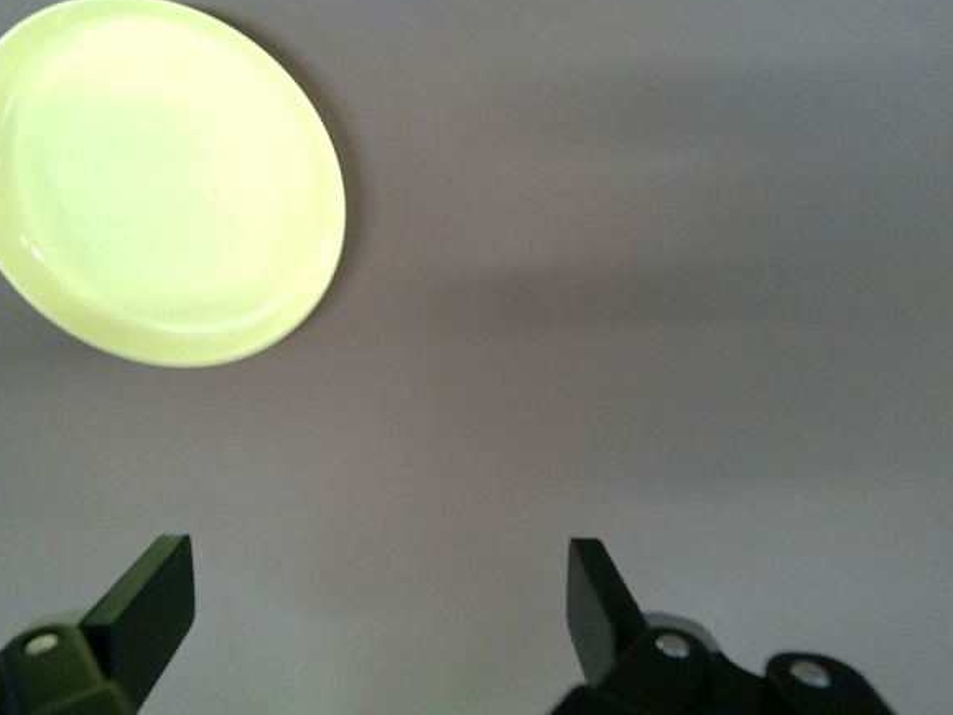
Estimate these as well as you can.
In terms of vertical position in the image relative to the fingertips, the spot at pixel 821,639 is further down.
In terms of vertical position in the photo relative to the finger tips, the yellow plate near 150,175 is further up.
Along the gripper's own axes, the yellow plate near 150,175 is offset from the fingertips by 5 inches to the left, 5 inches up and 7 inches forward.
